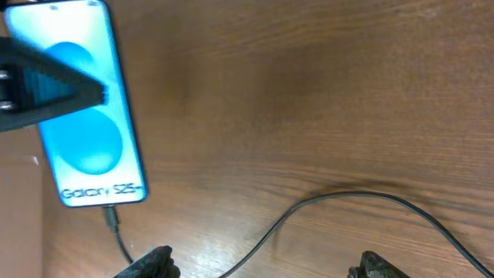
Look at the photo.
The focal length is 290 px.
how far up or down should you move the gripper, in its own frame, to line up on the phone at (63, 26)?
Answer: 7.2 cm up.
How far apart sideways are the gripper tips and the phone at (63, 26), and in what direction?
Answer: 14.7 cm to the left.
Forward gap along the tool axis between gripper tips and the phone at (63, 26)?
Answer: 15.1 cm.
